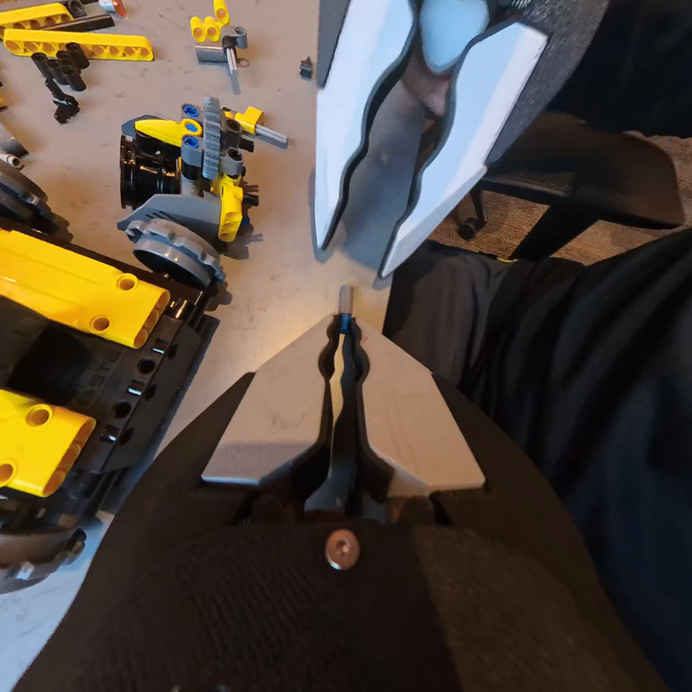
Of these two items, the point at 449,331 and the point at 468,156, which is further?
the point at 449,331

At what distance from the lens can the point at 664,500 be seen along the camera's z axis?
127 mm

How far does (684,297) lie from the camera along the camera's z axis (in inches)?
5.91

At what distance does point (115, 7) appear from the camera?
6.96 inches

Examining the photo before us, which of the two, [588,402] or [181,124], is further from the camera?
[588,402]

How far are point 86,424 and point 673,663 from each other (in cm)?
25.0

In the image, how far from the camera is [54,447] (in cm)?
8.6

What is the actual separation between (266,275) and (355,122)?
80 mm

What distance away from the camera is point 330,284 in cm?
16.0

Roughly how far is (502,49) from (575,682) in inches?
6.51

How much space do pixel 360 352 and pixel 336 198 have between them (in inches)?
3.03

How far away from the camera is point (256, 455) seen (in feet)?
0.228

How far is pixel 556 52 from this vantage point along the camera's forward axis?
0.333 feet

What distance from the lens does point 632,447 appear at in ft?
0.455

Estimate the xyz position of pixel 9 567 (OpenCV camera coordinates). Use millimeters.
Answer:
(-94, 62, 81)

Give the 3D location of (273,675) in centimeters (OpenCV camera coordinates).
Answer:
(-0.9, 4.3, 3.8)

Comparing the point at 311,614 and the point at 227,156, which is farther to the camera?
the point at 227,156
